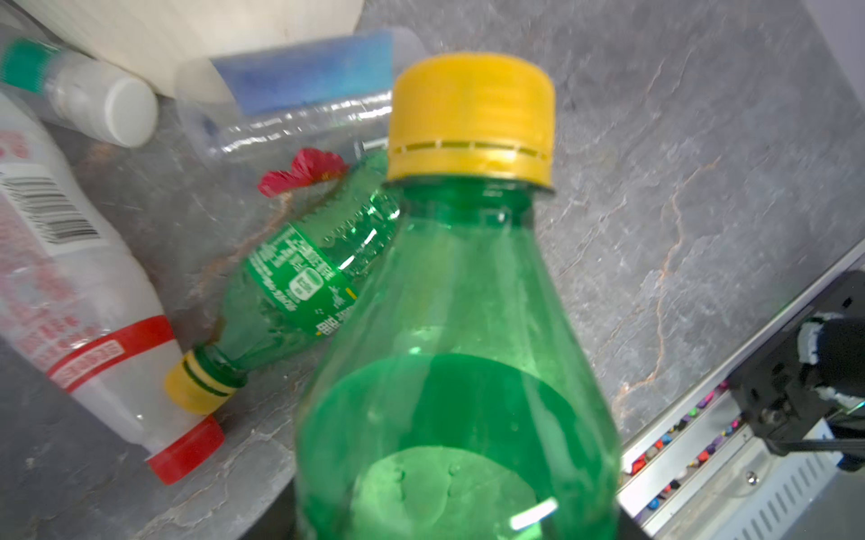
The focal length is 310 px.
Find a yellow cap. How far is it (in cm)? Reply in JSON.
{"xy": [193, 389], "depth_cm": 14.7}
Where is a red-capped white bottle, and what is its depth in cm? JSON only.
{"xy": [82, 317], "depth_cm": 14.0}
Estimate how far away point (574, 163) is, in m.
0.26
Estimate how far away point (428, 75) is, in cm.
6.3
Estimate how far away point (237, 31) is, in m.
0.16
